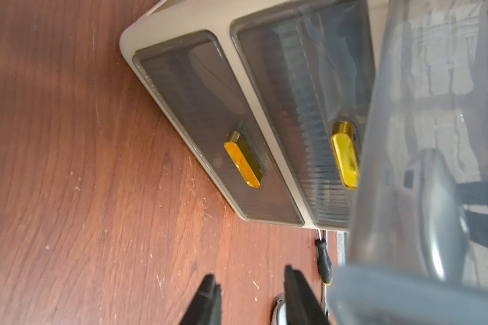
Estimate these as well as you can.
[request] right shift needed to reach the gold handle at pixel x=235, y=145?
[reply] No.
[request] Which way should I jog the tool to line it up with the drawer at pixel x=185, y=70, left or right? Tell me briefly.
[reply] left
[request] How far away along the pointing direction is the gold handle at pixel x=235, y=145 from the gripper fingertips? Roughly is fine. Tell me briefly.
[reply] 10 cm ahead.
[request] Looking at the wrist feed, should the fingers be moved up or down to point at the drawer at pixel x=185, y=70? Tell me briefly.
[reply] Up in the wrist-cam view.
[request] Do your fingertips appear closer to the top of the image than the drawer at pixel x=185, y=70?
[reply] No.
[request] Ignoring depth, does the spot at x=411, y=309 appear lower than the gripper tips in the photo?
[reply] Yes.
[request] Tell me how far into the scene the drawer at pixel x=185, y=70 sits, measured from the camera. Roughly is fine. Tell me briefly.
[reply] Estimated at 16 cm.
